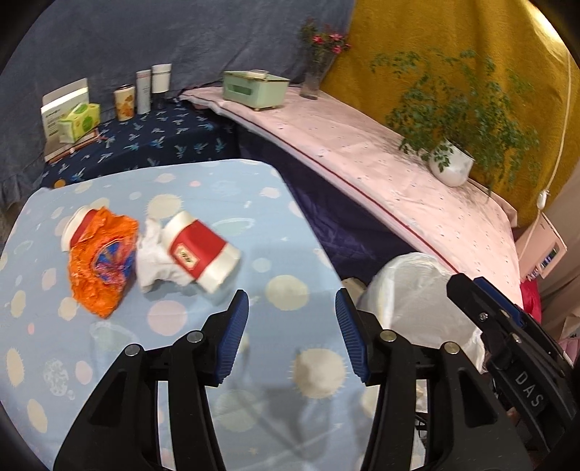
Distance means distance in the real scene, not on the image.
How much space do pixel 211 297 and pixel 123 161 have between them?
51.7 cm

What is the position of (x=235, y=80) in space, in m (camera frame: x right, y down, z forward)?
(-0.179, -0.497, 0.576)

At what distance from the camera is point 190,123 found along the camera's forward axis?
0.65 metres

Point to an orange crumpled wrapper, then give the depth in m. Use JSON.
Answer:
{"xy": [101, 261], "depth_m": 0.199}

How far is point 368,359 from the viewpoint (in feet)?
0.22

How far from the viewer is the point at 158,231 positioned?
0.837ft

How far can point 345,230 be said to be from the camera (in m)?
0.72

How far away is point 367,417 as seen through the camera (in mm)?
177

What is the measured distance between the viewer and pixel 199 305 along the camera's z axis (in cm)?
23.5

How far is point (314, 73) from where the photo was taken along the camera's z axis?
0.89 metres

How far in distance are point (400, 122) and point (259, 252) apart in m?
0.66

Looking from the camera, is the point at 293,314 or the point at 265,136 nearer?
the point at 293,314

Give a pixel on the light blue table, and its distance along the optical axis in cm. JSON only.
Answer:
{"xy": [283, 225], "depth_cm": 35.5}

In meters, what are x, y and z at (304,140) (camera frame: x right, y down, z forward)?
(0.034, -0.230, 0.506)

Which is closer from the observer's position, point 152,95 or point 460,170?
point 460,170

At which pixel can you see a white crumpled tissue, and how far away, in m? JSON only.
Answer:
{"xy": [154, 261], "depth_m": 0.214}

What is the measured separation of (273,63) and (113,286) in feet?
3.87

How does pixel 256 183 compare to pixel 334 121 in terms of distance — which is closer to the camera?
pixel 256 183

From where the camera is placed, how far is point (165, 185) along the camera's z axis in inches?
14.05

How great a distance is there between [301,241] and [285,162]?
45.8 centimetres

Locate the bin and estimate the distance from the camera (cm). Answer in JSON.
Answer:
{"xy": [416, 300], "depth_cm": 39.8}
